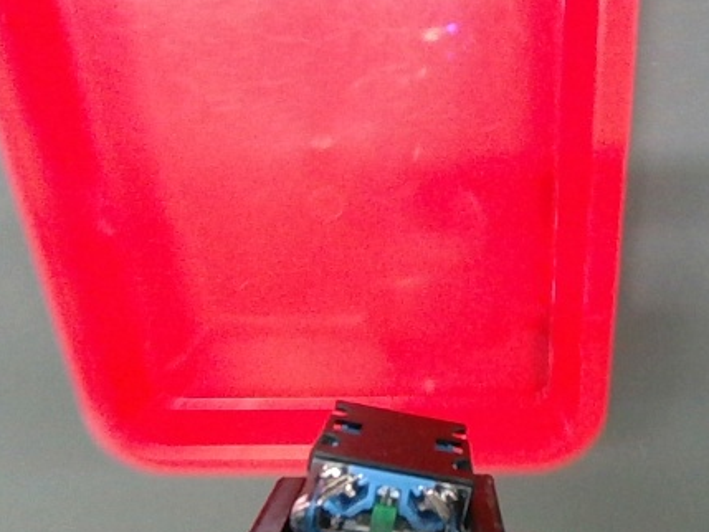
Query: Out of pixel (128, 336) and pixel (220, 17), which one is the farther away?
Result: pixel (128, 336)
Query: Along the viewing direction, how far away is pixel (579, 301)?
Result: ~290 millimetres
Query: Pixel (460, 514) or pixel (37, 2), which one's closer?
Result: pixel (460, 514)
